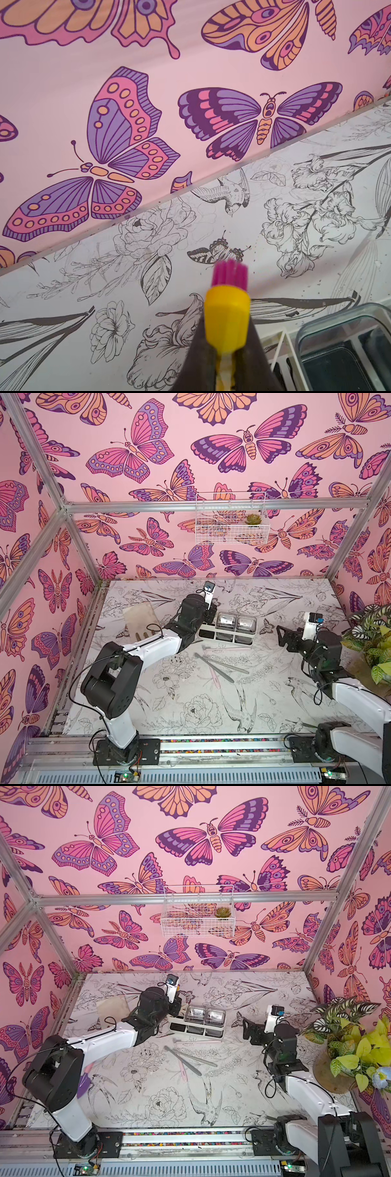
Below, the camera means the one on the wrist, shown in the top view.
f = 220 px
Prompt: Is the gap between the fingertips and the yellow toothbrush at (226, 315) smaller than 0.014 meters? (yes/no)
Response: No

